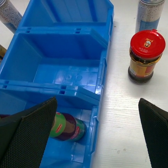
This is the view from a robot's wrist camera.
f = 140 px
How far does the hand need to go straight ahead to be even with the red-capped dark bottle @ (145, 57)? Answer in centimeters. roughly 12.1 cm
